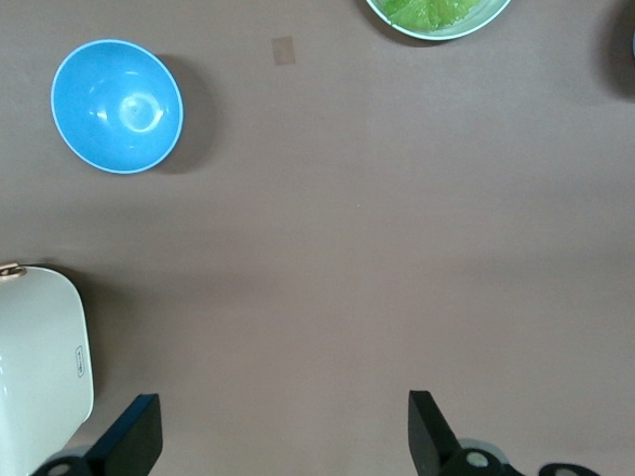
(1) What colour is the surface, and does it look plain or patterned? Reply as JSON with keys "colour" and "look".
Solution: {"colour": "greyish brown", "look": "plain"}
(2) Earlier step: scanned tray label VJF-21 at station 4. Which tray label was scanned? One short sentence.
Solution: The scanned tray label was VJF-21.
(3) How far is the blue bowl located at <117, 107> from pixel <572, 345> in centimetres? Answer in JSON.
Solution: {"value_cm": 67.9}
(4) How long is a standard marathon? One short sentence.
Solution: A standard marathon is about 42.2 kilometres long.
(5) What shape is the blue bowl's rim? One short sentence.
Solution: The blue bowl's rim is round.
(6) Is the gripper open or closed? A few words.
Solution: It is open.
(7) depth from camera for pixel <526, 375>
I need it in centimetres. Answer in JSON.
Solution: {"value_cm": 60.2}
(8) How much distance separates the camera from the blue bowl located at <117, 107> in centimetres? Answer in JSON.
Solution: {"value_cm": 47.7}
